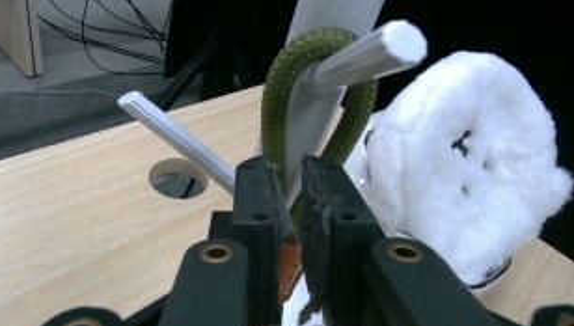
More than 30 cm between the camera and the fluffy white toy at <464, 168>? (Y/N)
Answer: N
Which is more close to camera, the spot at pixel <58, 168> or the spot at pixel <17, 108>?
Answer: spot at pixel <58, 168>
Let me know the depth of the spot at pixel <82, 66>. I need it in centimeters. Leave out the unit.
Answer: 153.2
